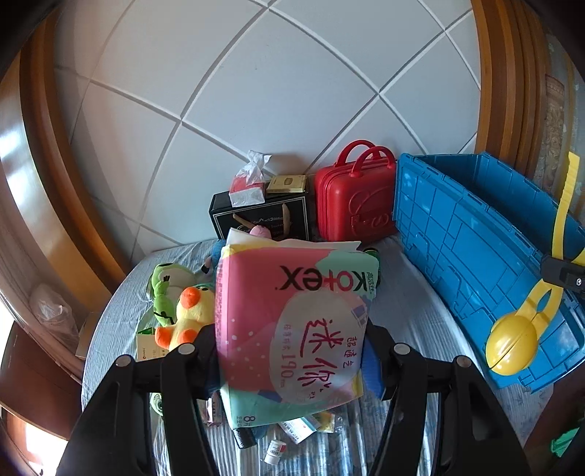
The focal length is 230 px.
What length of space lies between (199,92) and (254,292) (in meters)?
0.652

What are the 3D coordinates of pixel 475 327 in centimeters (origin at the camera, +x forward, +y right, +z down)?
(32.6, 37.5, 16.3)

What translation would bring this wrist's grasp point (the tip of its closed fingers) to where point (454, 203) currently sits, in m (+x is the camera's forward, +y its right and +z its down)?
(0.196, 0.296, -0.117)

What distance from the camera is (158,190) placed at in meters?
0.648

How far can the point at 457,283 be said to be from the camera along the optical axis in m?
0.355

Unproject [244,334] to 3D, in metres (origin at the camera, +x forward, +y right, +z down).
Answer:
(0.075, -0.017, 0.031)

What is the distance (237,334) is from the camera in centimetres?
7.5

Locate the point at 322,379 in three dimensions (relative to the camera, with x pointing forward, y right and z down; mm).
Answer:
(82, 13, 55)

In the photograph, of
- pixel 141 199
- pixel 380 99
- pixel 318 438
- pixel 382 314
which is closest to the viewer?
pixel 318 438

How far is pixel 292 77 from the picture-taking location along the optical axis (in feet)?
1.603

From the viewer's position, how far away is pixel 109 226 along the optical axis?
0.690 meters

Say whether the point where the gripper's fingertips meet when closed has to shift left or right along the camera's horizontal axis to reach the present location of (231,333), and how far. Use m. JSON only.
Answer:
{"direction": "left", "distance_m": 0.021}

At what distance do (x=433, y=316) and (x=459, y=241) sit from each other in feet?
0.715

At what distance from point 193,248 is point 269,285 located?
76.8 centimetres

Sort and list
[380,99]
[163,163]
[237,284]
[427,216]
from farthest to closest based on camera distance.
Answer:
1. [163,163]
2. [380,99]
3. [427,216]
4. [237,284]

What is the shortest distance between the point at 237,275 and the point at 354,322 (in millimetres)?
51

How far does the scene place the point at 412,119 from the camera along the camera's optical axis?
58.7cm

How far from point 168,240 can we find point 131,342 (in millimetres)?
425

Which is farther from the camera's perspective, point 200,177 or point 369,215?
point 200,177

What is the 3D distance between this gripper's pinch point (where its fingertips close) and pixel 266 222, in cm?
51.7

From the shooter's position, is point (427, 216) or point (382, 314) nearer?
point (427, 216)

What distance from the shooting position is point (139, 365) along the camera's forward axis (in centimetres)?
6.2

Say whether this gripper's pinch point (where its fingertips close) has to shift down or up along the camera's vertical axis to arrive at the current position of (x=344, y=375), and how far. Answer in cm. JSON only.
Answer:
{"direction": "down", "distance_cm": 2.1}

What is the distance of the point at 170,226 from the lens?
2.440ft

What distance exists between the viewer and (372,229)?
616mm

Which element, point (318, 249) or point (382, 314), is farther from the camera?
point (382, 314)

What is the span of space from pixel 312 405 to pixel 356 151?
0.685 m
